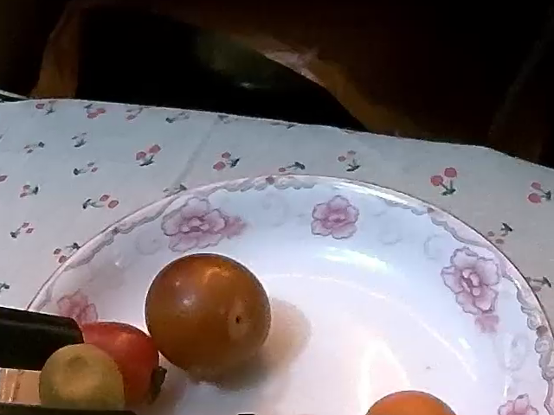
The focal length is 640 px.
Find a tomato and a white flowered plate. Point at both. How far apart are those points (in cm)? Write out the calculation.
Tomato: pixel (206, 309), depth ≈ 20.2 cm
White flowered plate: pixel (389, 296), depth ≈ 24.5 cm
Difference across the image ≈ 6.3 cm
Depth difference = 24.5 - 20.2 = 4.3 cm
Straight-line distance = sqrt(difference across the image^2 + depth difference^2) = sqrt(6.3^2 + 4.3^2) = 7.6 cm
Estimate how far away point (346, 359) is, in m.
0.229
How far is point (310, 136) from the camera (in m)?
0.338
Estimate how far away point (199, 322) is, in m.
0.201
